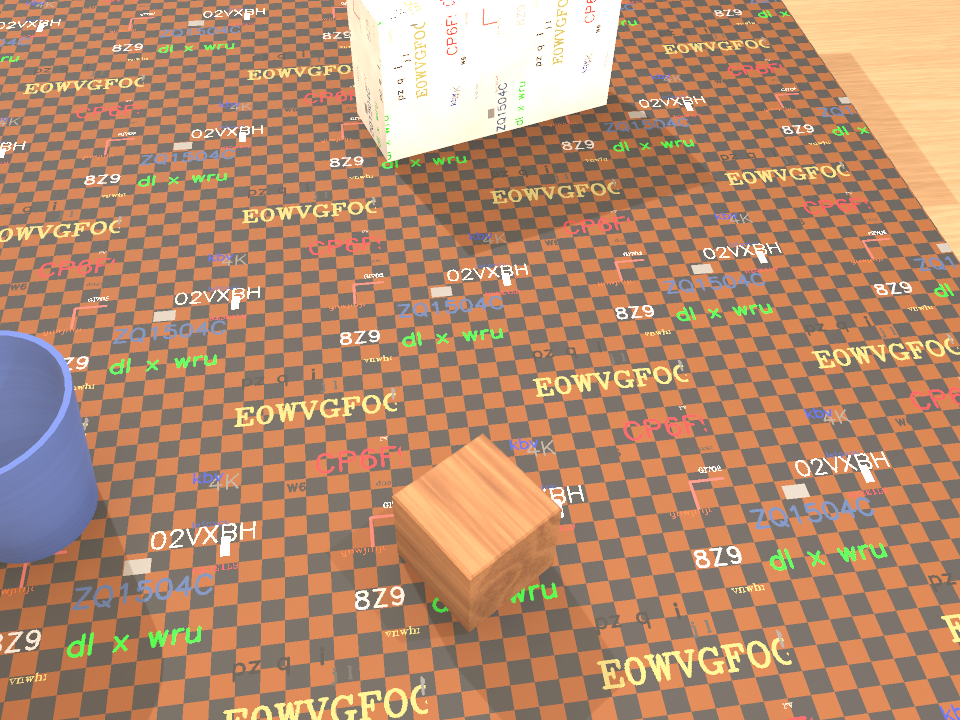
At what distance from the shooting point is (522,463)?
479mm

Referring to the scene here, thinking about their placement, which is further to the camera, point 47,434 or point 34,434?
point 34,434

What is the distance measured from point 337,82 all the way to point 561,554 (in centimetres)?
42.2

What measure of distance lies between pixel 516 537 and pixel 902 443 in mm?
234

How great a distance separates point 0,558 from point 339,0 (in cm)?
53.5

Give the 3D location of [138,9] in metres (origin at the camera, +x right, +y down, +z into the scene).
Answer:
(-0.282, -0.289, 0.761)

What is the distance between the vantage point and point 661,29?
0.76m

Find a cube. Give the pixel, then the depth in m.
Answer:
(476,530), 0.393 m

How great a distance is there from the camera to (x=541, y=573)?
437 mm

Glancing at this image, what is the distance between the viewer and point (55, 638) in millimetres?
414

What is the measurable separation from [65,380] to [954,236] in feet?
5.87

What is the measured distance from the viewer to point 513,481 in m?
0.41

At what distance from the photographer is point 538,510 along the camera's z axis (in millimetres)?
400

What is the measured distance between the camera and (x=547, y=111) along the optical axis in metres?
0.67

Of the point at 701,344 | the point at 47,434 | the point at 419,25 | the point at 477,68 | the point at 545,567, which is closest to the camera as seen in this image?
the point at 47,434

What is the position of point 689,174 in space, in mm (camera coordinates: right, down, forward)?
(144, -128, 635)

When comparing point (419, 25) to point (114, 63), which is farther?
point (114, 63)

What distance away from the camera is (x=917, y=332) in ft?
1.78
